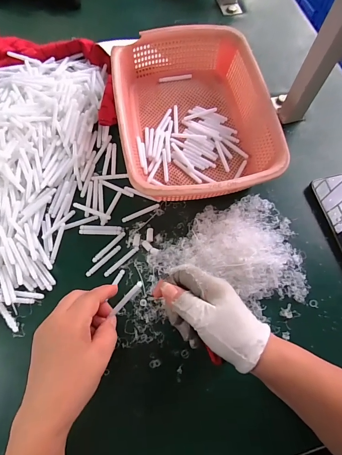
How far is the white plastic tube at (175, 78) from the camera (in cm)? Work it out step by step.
Opposite edges: (158, 80), (192, 76)
True span ≈ 6.0 cm
Apparent span = √((192 − 158)² + (80 − 76)²) = 34 px
Focal length ≈ 290 px
Distance = focal length × true span / apparent span = 290 × 6.0 / 34 = 51.2 cm
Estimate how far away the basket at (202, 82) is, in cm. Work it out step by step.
Opposite edges: (115, 112), (277, 113)
True span ≈ 24.8 cm
Apparent span = √((277 − 115)² + (113 − 112)²) = 162 px
Distance = focal length × true span / apparent span = 290 × 24.8 / 162 = 44.4 cm
